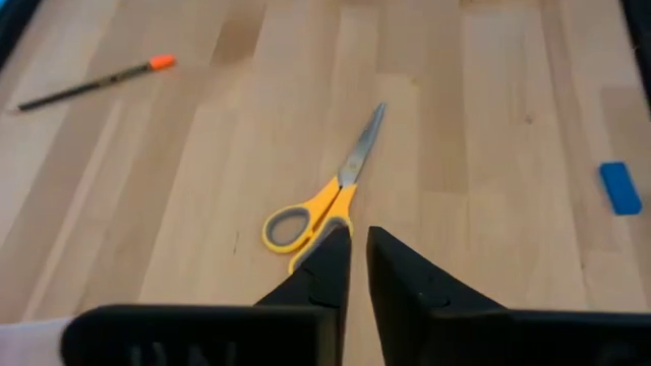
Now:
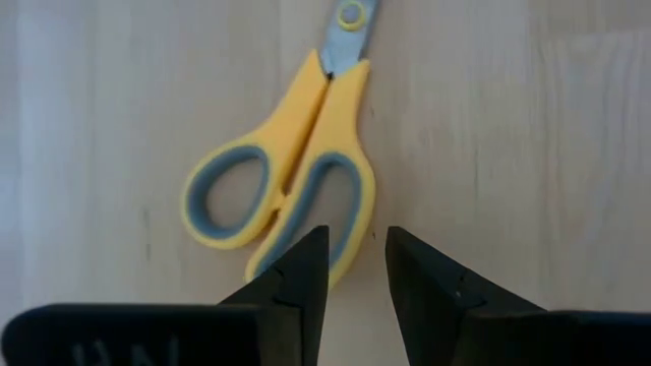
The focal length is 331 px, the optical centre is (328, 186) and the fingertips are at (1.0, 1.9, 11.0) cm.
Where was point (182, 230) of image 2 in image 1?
[258, 241]
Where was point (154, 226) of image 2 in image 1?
[242, 237]
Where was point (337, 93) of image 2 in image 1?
[343, 193]
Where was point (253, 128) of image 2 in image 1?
[303, 201]
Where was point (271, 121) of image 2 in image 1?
[313, 199]
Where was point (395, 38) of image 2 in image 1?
[369, 177]
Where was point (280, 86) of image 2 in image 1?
[318, 186]
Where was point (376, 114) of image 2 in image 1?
[357, 205]
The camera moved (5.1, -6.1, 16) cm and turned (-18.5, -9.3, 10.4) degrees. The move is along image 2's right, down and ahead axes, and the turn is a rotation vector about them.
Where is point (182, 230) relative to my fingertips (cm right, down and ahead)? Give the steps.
Same point in image 1: (258, 241)
Lens distortion: small
Without the rotation = (258, 241) rotated by (18.5, 9.3, -10.4) degrees = (314, 140)
Parallax in x = 314 − 182 = 132 px
Pixels from centre = 314 − 328 = -14 px
Depth = (focal length × move right − pixels from centre × move ahead) ÷ parallax = (331 × 5.1 − (-14) × 16) ÷ 132 = (1688.1 − (-224)) ÷ 132 = 1912.1 ÷ 132 = 14.5 cm
Right of the camera = (x − centre x) × depth ÷ focal length = (182 − 328) × 14.5 ÷ 331 = -6.4 cm
Down from the camera = (y − centre y) × depth ÷ focal length = (230 − 186) × 14.5 ÷ 331 = 1.9 cm
From the fingertips = (right, down, depth) − fingertips = (-6.4, 1.9, 14.5) − (1.0, 1.9, 11.0) = (-7.4, 0.0, 3.5) cm
Would closing now pinch that exact spot? no
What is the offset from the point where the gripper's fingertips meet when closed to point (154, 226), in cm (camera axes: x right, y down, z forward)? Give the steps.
Same point in image 1: (242, 237)
Lens distortion: small
Without the rotation = (242, 237) rotated by (18.5, 9.3, -10.4) degrees = (298, 139)
Parallax in x = 298 − 154 = 144 px
Pixels from centre = 298 − 328 = -30 px
Depth = (focal length × move right − pixels from centre × move ahead) ÷ parallax = (331 × 5.1 − (-30) × 16) ÷ 144 = (1688.1 − (-480)) ÷ 144 = 2168.1 ÷ 144 = 15.1 cm
Right of the camera = (x − centre x) × depth ÷ focal length = (154 − 328) × 15.1 ÷ 331 = -7.9 cm
Down from the camera = (y − centre y) × depth ÷ focal length = (226 − 186) × 15.1 ÷ 331 = 1.8 cm
From the fingertips = (right, down, depth) − fingertips = (-7.9, 1.8, 15.1) − (1.0, 1.9, 11.0) = (-8.9, -0.1, 4.1) cm
Would closing now pinch that exact spot? no
